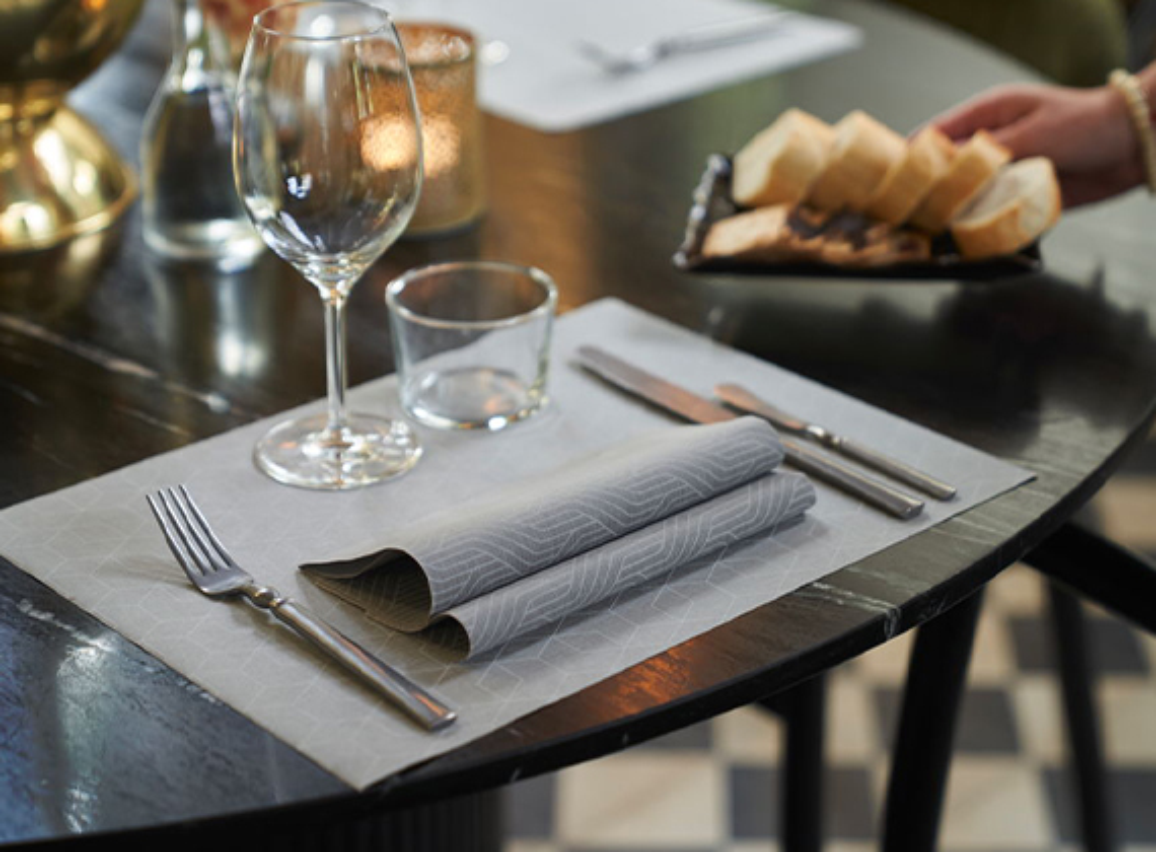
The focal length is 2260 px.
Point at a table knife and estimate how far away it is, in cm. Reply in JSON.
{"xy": [718, 412], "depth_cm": 96.8}
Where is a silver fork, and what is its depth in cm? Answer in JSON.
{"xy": [317, 631], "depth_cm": 81.4}
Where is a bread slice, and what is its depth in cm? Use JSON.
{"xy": [1010, 209], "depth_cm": 106.8}
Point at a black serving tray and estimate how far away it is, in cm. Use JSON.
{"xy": [933, 268], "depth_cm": 108.6}
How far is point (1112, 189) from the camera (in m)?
1.18
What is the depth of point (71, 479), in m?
0.92
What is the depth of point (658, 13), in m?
1.53
